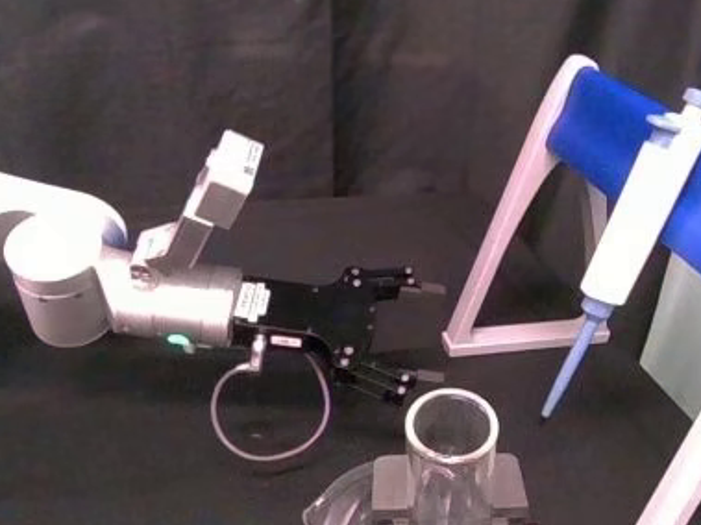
The surface at 36,209 sits 51.6 centimetres from the camera.
The camera sees the surface at 332,341 at a depth of 50.3 centimetres.
From the viewpoint of this photo, the surface at 572,108 is 55.4 centimetres away.
The surface at 566,324 has a depth from the camera of 70.8 centimetres.
The estimated depth of the surface at 54,476 from the camera is 52.8 centimetres.
